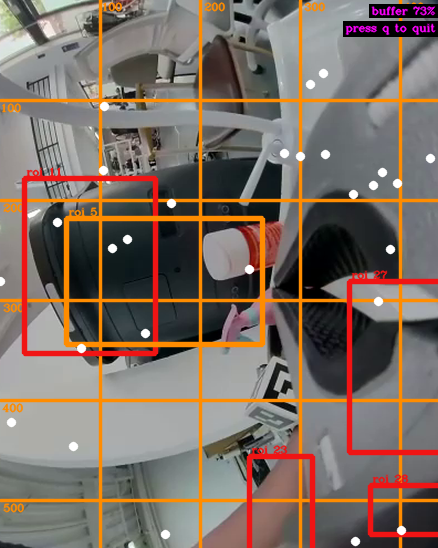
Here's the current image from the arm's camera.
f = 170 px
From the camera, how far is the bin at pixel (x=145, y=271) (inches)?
The bin at pixel (x=145, y=271) sits about 15.8 inches away.
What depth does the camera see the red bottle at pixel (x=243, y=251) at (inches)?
It's 7.6 inches away.
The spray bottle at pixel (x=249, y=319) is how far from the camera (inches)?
Roughly 11.6 inches.
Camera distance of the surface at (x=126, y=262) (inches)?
Its depth is about 14.9 inches.
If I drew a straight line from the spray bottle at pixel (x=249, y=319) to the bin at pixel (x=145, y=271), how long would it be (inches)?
Around 11.0 inches, point to point.
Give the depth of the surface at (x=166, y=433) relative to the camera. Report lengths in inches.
Around 10.5 inches.
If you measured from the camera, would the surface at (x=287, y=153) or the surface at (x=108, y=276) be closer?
The surface at (x=287, y=153) is in front.
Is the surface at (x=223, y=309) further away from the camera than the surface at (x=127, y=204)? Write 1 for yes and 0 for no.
1
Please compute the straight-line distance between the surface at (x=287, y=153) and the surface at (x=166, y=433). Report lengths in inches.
About 21.7 inches apart.
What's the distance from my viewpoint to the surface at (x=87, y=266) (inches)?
That's 13.4 inches.
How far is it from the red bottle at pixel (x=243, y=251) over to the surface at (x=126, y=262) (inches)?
Estimated: 12.5 inches.
